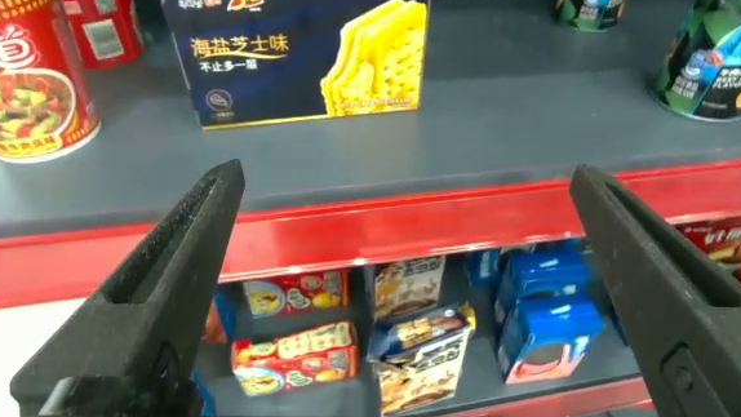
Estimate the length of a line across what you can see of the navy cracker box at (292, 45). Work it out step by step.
Physical size ≈ 15.6 cm
Edge pixels: (174, 45), (425, 45)
Size in pixels = 425 - 174 = 251 px
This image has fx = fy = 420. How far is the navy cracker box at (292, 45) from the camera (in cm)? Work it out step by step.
Distance from the camera = focal length · physical size / size in pixels = 420 · 15.6 / 251 = 26.1 cm
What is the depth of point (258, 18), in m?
0.25
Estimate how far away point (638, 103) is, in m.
0.33
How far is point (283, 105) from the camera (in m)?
0.29
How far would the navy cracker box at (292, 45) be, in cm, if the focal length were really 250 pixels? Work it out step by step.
Distance from the camera = focal length · physical size / size in pixels = 250 · 15.6 / 251 = 15.5 cm
